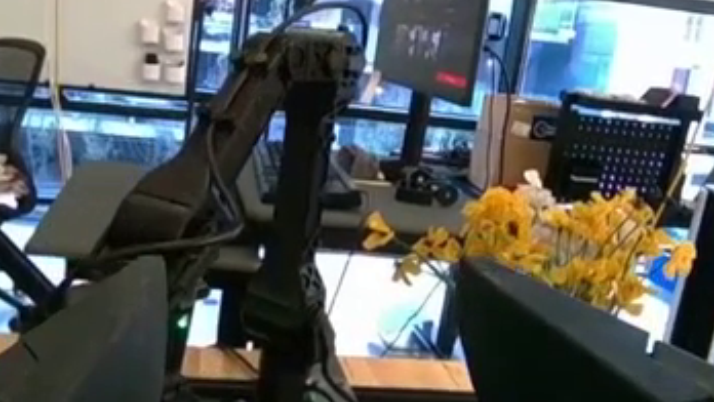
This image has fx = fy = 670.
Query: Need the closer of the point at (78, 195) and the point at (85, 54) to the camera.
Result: The point at (78, 195) is nearer the lens.
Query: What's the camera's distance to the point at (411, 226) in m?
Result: Its depth is about 1.11 meters.
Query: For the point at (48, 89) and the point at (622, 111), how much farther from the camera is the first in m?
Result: The point at (48, 89) is 0.60 meters farther back.
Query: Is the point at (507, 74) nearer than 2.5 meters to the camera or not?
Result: no
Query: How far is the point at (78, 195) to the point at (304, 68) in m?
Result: Just about 0.80 meters.
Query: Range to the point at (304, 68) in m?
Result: 0.57 meters from the camera.
